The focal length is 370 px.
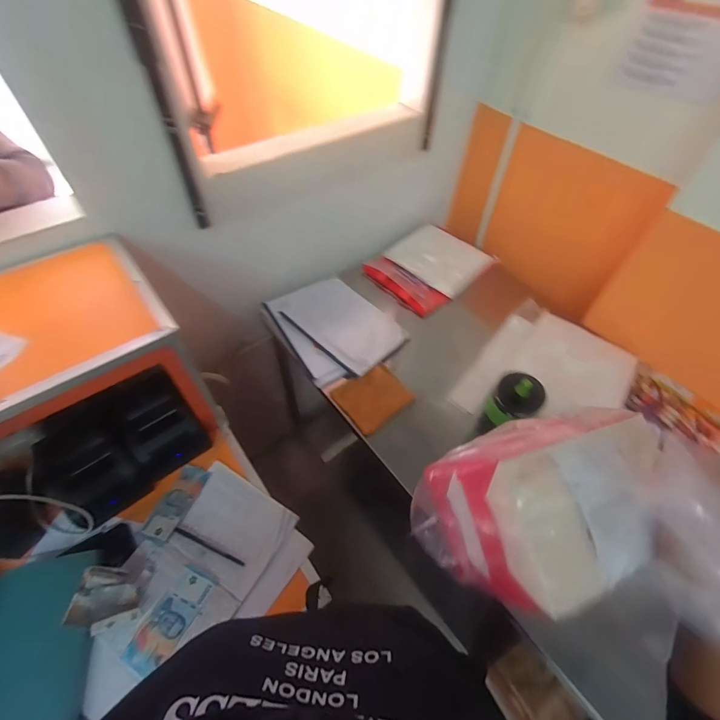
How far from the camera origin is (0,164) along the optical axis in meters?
0.759

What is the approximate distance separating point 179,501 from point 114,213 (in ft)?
1.815

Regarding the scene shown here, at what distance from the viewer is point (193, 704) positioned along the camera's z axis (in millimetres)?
248

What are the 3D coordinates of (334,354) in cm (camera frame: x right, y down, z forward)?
(-6.5, -1.4, 93.3)

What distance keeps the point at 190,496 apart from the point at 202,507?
0.125 feet

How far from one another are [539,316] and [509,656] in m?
0.897

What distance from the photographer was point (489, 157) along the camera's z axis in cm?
111.5

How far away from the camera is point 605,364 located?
0.841 metres

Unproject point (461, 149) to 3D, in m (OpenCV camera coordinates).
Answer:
(0.323, -0.671, 1.183)

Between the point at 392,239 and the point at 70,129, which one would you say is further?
the point at 392,239

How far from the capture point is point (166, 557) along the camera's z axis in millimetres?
657

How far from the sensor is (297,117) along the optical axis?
6.177ft

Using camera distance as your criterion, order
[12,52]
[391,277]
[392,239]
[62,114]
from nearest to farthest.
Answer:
[12,52] < [62,114] < [391,277] < [392,239]

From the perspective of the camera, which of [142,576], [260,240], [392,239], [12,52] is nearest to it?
[12,52]

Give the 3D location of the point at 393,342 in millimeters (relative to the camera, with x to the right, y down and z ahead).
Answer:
(85, -45, 959)

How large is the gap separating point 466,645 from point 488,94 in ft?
5.496

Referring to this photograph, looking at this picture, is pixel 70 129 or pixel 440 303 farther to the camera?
pixel 440 303

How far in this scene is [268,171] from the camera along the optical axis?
2.840ft

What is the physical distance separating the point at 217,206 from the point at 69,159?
266 mm

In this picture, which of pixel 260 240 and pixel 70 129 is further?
pixel 260 240

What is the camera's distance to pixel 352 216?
1.097m

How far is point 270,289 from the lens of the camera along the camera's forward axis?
3.478 ft

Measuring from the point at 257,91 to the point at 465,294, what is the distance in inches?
58.78
